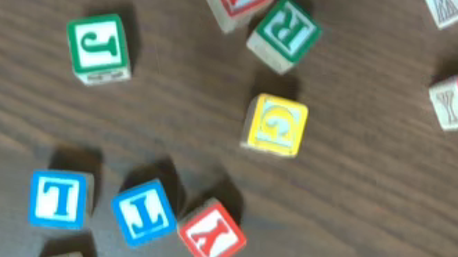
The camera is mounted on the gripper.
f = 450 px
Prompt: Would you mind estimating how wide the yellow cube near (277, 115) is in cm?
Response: 3.3 cm

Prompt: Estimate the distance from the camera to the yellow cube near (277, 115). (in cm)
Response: 25.9 cm

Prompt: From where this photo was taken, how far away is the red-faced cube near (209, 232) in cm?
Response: 26.0 cm

